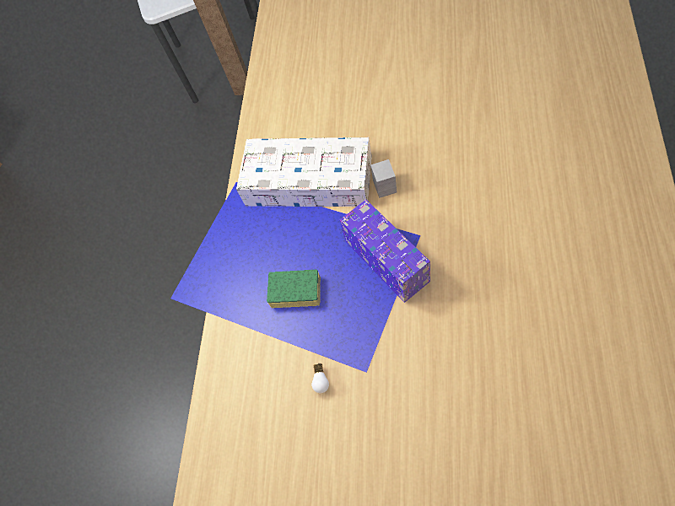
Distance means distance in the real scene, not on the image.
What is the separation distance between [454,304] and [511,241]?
0.17m

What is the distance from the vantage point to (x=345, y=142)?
1.13 m

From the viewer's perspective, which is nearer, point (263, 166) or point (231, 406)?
point (231, 406)

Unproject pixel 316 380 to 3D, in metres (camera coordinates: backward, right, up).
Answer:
(-0.962, -0.036, -0.221)

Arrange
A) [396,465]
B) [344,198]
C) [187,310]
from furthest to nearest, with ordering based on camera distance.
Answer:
[187,310] → [344,198] → [396,465]

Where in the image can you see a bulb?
[320,379]

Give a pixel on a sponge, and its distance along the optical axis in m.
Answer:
[294,288], 1.041 m

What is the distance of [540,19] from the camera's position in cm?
129.6

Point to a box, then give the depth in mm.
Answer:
(305,172), 1115 mm

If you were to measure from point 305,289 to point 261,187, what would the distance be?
23.3cm

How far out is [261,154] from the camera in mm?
1151

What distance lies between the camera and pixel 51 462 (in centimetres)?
183.7

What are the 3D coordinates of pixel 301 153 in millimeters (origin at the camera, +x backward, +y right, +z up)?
(-1137, -73, 202)

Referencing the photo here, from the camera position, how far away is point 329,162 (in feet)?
3.67

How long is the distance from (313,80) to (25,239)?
1.58m

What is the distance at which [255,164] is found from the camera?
1.14 metres

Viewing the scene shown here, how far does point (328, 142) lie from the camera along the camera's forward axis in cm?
114.0

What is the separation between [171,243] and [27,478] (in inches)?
36.34

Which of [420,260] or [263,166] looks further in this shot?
[263,166]

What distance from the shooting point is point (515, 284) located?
1.02 meters
